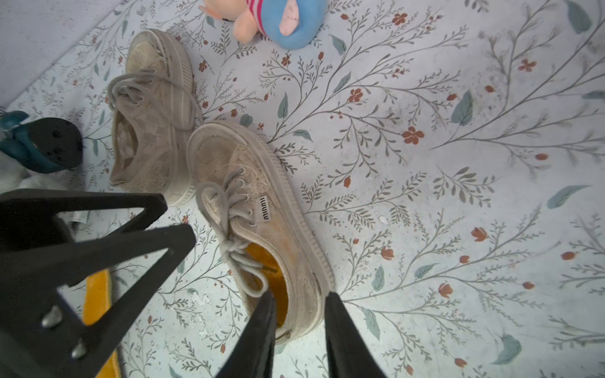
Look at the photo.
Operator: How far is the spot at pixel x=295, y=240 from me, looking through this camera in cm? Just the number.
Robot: 20.6
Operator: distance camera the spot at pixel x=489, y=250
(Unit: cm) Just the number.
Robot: 19.1
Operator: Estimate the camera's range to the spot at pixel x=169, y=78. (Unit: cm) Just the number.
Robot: 29.3
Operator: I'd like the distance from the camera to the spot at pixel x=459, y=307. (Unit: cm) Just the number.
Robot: 19.4
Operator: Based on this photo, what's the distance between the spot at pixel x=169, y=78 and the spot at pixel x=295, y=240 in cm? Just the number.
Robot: 27.2
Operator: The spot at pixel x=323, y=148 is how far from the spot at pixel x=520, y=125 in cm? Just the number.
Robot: 18.5
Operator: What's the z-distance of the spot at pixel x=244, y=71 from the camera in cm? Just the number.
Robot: 30.4
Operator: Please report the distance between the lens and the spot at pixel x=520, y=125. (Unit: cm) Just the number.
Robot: 19.4
